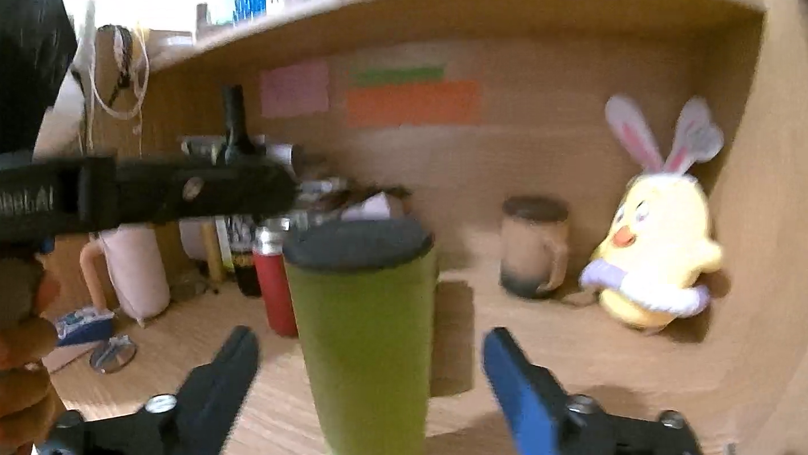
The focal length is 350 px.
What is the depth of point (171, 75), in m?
0.451
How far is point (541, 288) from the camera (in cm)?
39.6
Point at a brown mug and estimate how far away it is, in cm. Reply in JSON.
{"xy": [535, 223], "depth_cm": 37.8}
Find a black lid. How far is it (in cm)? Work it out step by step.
Location: (339, 246)
Edges: (283, 248), (432, 242)
Apparent span = √((432 − 283)² + (248 − 242)²) = 149 px
Actual span ≈ 6.0 cm
Distance = focal length × actual span / apparent span = 350 × 6.0 / 149 = 14.1 cm
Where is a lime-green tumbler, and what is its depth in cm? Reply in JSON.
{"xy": [361, 279], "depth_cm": 12.4}
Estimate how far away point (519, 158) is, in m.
0.446
